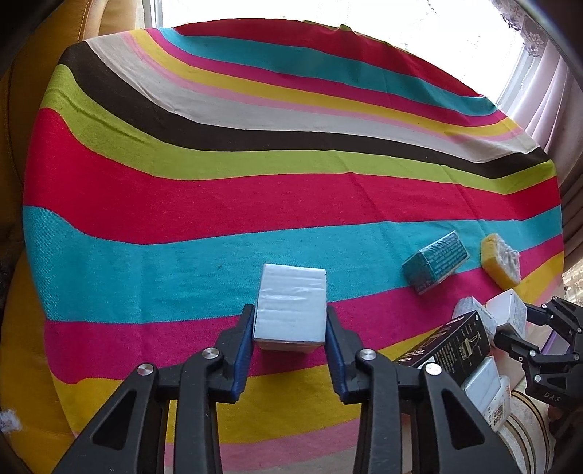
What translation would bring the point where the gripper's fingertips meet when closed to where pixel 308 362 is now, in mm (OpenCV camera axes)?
(13, 37, 2)

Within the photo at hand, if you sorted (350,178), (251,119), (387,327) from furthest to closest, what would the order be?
(251,119), (350,178), (387,327)

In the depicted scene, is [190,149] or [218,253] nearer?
[218,253]

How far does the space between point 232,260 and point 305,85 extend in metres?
0.343

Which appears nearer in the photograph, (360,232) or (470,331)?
(470,331)

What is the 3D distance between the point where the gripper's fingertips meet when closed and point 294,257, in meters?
0.050

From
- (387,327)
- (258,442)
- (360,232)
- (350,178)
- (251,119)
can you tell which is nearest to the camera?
(258,442)

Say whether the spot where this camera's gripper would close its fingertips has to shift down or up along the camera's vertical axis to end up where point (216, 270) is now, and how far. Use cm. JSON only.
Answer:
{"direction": "up", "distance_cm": 2.1}

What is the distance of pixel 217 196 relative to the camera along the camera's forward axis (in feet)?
0.618

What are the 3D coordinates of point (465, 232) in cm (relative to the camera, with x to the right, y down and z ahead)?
(21.7, -2.4, 21.0)

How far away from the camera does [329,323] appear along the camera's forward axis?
0.103 metres

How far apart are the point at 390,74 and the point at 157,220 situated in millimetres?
501

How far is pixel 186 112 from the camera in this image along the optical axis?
0.205 metres

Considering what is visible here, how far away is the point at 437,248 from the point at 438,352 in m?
0.085

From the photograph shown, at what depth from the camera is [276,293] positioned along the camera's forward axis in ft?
0.352

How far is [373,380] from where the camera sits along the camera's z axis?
62mm

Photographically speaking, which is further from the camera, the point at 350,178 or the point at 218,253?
the point at 350,178

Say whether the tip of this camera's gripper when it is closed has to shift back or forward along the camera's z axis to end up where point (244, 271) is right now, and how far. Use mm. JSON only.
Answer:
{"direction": "forward", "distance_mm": 28}

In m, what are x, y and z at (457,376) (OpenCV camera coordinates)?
(0.108, 0.079, 0.096)

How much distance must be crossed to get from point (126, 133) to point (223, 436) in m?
0.248

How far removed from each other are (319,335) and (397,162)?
25.5 centimetres

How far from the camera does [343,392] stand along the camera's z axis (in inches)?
2.54

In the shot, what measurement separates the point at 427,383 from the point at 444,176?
0.320m

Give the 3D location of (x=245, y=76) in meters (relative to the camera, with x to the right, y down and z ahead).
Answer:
(-0.067, -0.283, 0.275)

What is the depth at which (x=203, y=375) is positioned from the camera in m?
0.064

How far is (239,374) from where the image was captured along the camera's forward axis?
0.072 metres

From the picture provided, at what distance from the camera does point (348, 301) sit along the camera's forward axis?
0.156 metres
